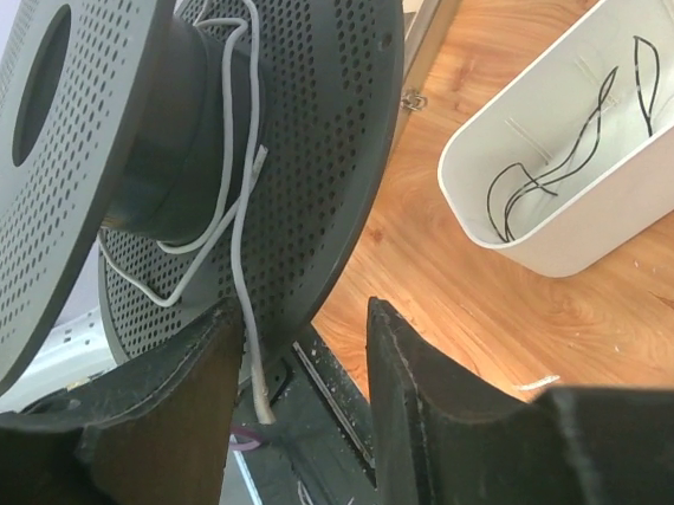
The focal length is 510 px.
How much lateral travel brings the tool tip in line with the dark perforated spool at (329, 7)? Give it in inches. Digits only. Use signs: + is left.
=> -0.4
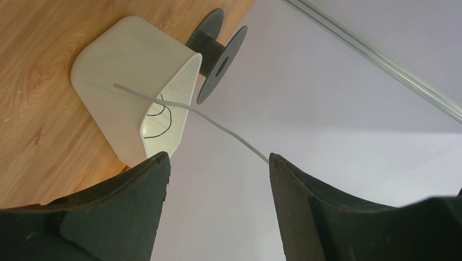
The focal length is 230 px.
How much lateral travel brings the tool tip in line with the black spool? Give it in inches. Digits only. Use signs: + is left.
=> +0.5
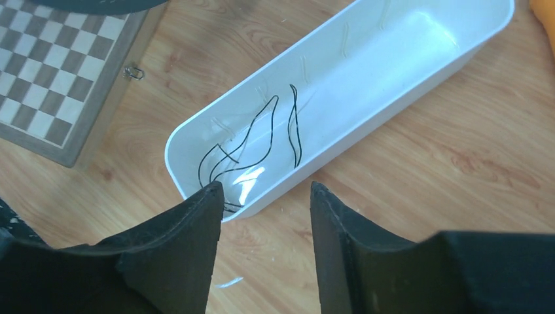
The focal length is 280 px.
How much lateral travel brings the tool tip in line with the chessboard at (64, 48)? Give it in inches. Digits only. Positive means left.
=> +11.1
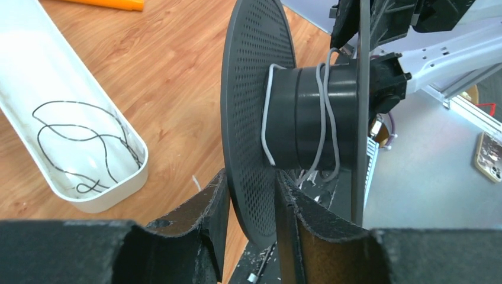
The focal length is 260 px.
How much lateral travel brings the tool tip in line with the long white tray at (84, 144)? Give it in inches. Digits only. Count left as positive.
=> +9.6
